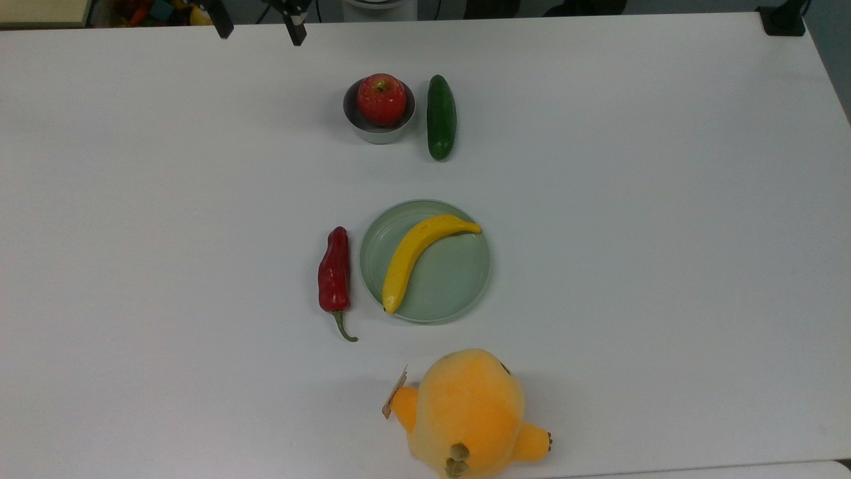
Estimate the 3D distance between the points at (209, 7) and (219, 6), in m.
0.015
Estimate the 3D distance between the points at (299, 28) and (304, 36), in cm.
1.2
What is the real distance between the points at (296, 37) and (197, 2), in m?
0.114
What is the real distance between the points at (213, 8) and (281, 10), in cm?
9.1
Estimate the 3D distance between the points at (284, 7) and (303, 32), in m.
0.037
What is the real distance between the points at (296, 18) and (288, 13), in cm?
1.4
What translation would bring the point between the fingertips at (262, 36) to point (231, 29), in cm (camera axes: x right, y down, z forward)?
-3.9, -1.3, 1.3
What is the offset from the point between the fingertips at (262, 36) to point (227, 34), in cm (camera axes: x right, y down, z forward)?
-4.2, -0.6, 0.8
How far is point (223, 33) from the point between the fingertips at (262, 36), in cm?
4.4
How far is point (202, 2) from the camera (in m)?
0.623
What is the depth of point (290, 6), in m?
0.598
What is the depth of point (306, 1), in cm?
59.3
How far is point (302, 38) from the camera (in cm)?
63.1
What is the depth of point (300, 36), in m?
0.628
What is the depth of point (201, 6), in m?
0.628
